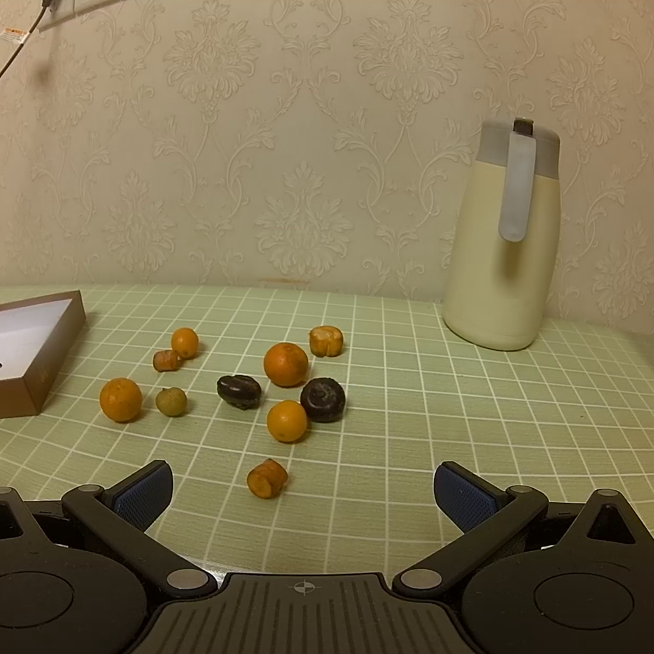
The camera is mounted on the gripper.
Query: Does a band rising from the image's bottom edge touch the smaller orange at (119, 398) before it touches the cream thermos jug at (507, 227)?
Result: yes
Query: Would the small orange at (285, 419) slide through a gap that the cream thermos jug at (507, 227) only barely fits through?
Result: yes
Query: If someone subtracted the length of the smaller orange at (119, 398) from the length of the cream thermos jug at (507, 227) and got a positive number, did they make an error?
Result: no
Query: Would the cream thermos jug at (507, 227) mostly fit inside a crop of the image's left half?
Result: no
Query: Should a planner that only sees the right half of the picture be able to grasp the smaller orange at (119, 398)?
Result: no
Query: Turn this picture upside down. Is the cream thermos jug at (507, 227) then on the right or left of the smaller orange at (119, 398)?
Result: left
